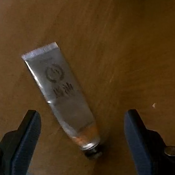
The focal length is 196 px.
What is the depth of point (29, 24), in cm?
18.9
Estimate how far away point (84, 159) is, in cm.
18.7
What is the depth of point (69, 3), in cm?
21.7
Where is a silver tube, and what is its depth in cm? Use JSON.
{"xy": [59, 95], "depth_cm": 17.8}
